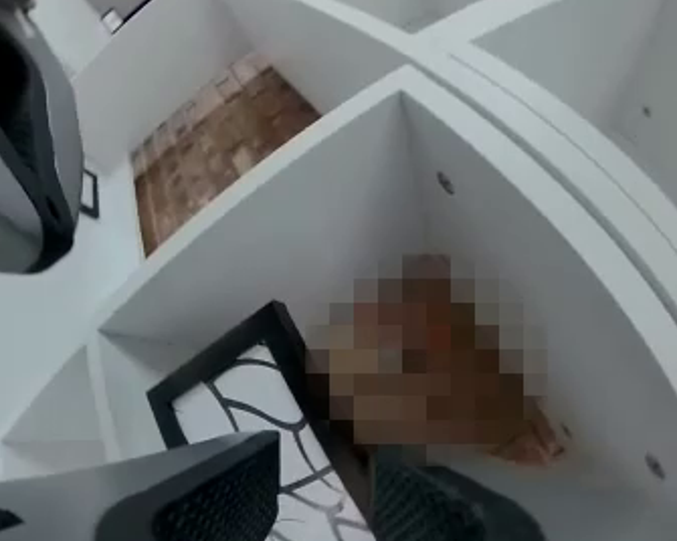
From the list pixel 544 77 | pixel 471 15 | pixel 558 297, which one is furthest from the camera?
pixel 544 77

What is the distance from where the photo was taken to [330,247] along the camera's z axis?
224mm

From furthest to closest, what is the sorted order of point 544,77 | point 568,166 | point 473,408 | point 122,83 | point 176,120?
point 176,120, point 122,83, point 473,408, point 544,77, point 568,166

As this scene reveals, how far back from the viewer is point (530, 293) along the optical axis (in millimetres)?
149

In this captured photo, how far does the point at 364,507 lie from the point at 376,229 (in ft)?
0.610

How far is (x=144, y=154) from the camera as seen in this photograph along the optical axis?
80.3 centimetres

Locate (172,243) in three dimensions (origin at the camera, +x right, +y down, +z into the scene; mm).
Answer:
(-94, -16, 160)

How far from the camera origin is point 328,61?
272mm

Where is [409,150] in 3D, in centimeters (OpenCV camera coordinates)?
(4.4, -7.4, 18.1)

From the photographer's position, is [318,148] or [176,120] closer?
[318,148]

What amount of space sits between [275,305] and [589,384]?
0.572 feet

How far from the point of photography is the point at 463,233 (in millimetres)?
194

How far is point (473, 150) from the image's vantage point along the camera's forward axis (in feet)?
0.391

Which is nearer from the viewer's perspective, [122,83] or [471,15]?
[471,15]

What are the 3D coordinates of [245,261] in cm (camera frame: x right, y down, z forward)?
(-5.8, -0.6, 18.7)

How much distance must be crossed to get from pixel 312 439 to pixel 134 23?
82.1cm

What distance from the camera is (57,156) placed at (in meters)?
0.070

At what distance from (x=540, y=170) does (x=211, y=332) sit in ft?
0.758

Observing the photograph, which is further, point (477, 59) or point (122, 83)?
point (122, 83)

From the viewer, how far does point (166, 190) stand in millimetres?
696

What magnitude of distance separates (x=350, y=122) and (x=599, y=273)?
0.125 metres

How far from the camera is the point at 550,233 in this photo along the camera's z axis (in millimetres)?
103

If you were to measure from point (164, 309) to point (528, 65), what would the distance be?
0.290 meters
